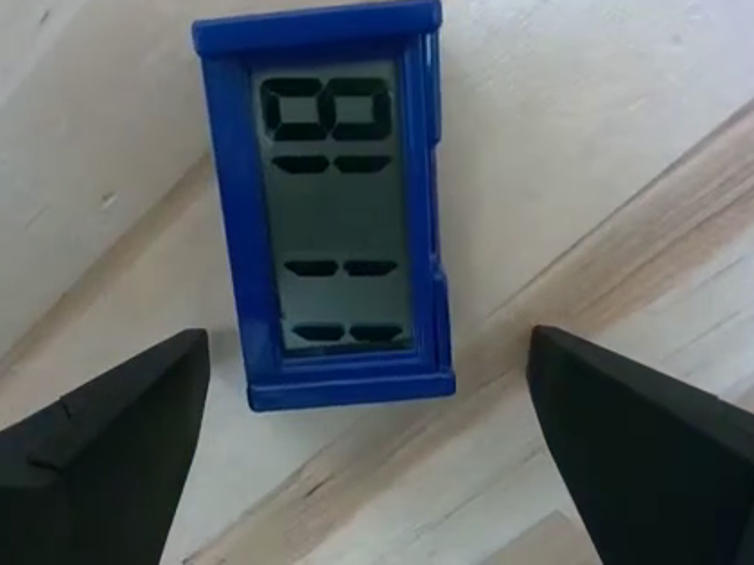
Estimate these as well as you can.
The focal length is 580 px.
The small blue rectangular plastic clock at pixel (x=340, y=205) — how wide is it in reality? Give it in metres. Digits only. 0.032
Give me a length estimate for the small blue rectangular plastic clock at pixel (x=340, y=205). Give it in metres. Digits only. 0.060
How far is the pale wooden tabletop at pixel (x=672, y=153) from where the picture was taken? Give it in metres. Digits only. 0.096
